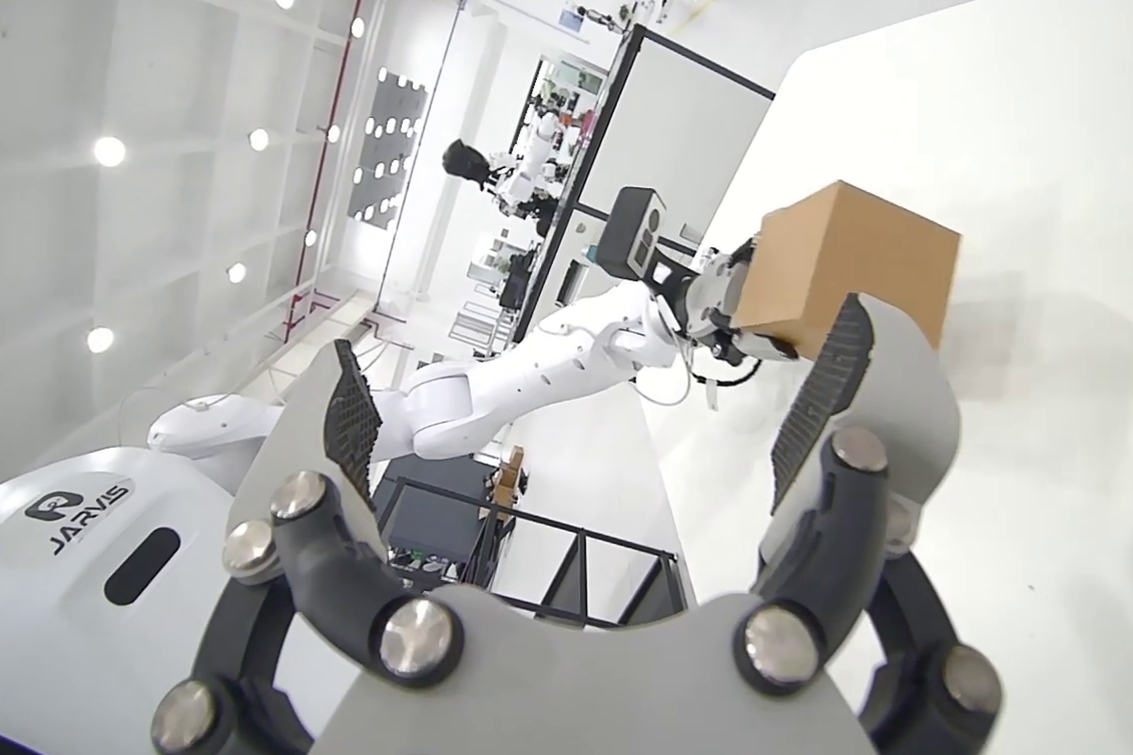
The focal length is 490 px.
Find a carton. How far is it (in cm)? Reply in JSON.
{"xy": [848, 265], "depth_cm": 24.3}
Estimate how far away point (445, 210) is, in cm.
610.7
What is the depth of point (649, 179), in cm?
102.3
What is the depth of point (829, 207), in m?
0.246
